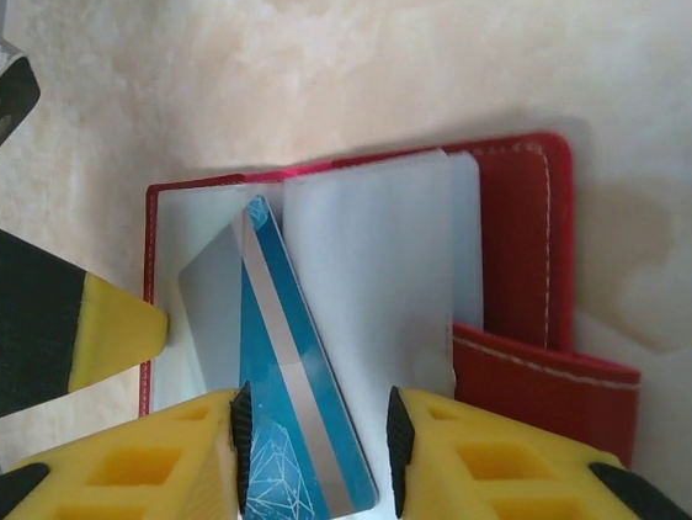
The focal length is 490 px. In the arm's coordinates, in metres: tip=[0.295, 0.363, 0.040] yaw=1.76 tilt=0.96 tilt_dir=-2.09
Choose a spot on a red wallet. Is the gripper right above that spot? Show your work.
Red wallet: at (520, 371)
Where the gripper would land: (382, 397)
Offset right in the image ~ 0.031 m
Offset up in the image ~ 0.009 m
Image right, in the arm's axes = (cos(yaw), sin(yaw)) = (cos(1.76), sin(1.76)) = (-0.188, 0.982)
Image up, in the arm's axes = (-sin(yaw), cos(yaw)) = (-0.982, -0.188)
Move = offset right * image right + offset up * image up = 0.031 * (-0.188, 0.982) + 0.009 * (-0.982, -0.188) = (-0.015, 0.029) m
New position = tip + move = (0.295, 0.363) + (-0.015, 0.029) = (0.280, 0.392) m
Distance to move = sqrt((-0.015)**2 + 0.029**2) = 0.033 m
Lined up (within 0.02 m)? 0.033 >= 0.02, so no
